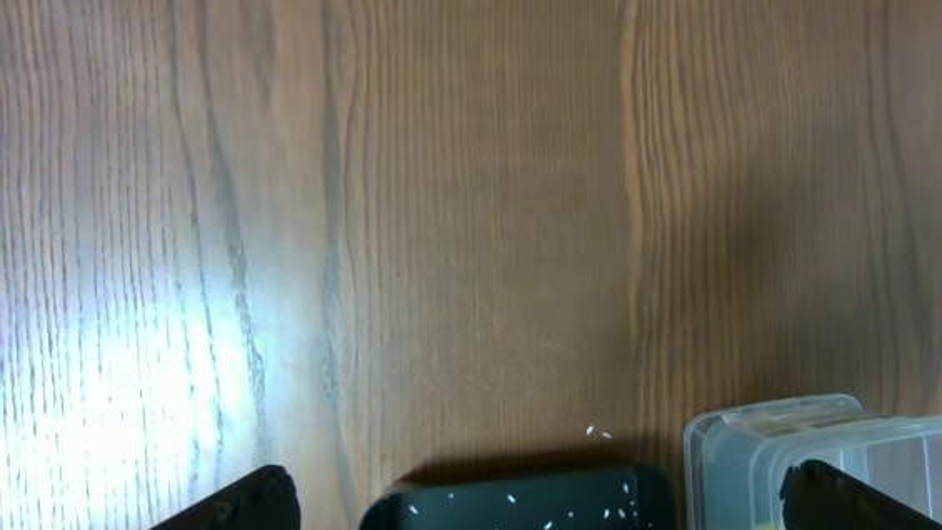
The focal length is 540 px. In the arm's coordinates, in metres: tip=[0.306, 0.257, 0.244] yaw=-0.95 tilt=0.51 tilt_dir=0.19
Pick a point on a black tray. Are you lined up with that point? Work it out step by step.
Black tray: at (612, 502)
Spot straight below the gripper: (442, 354)
Offset right in the picture ~ 0.113 m
Offset up in the picture ~ -0.099 m
Picture right, in the arm's axes = (cos(yaw), sin(yaw)) = (cos(-0.95), sin(-0.95)) = (0.582, -0.813)
Picture up, in the arm's axes = (-sin(yaw), cos(yaw)) = (0.813, 0.582)
Move = offset right * picture right + offset up * picture up = 0.113 * (0.582, -0.813) + (-0.099) * (0.813, 0.582) = (-0.015, -0.149) m
New position = tip + move = (0.306, 0.257) + (-0.015, -0.149) = (0.291, 0.108) m
Length of the move = sqrt((-0.015)**2 + (-0.149)**2) = 0.150 m
Lined up (within 0.02 m)? 0.150 >= 0.02, so no
